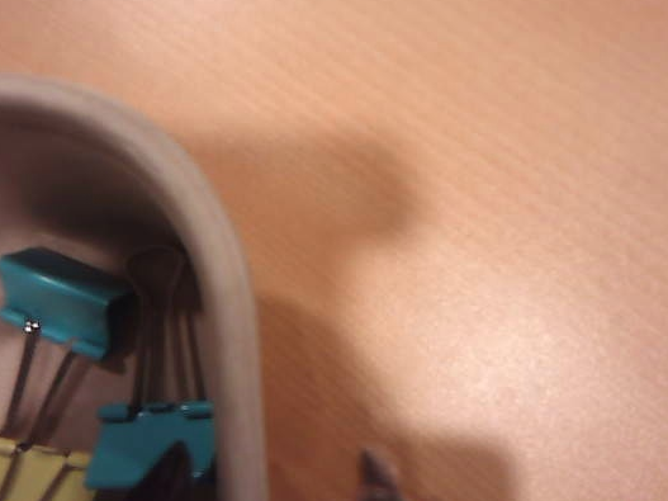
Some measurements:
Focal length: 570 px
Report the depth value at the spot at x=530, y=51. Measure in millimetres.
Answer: The depth is 130 millimetres.
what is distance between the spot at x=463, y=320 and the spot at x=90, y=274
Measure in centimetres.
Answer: My estimate is 8.2 centimetres.
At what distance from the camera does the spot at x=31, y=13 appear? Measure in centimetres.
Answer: 14.5 centimetres or so.
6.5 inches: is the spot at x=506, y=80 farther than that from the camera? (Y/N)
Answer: N
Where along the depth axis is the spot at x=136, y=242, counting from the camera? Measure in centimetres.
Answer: It's roughly 12.9 centimetres from the lens.
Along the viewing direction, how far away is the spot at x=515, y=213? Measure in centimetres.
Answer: Roughly 12.7 centimetres.
